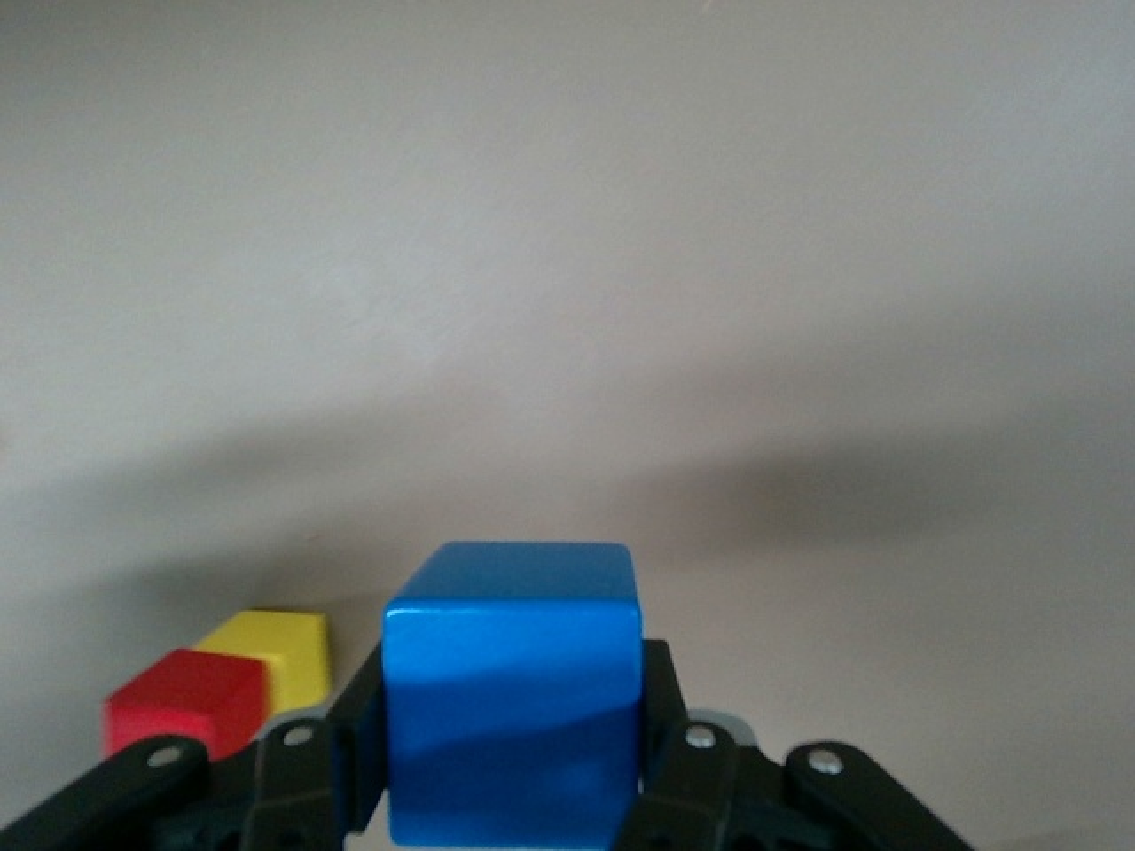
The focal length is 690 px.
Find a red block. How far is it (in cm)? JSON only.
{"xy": [203, 695], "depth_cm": 29.6}
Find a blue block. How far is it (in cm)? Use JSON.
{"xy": [509, 639], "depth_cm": 12.7}
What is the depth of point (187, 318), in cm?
36.4
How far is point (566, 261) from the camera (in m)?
0.336
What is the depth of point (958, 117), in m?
0.306
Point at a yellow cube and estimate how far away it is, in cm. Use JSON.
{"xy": [286, 639], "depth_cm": 35.1}
